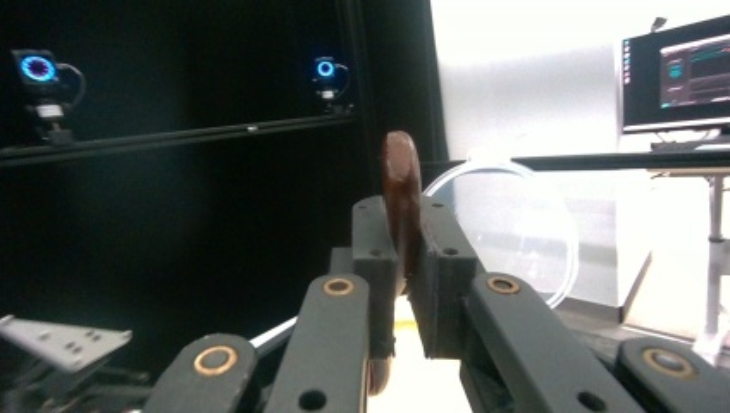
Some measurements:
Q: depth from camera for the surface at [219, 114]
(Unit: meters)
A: 1.222
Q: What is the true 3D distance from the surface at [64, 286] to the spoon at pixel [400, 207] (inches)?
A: 49.7
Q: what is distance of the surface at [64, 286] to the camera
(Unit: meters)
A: 1.015
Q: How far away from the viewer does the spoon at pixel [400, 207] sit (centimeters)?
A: 8.8
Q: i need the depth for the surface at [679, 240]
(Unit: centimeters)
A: 212.2
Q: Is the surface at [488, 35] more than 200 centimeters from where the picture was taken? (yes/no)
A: No
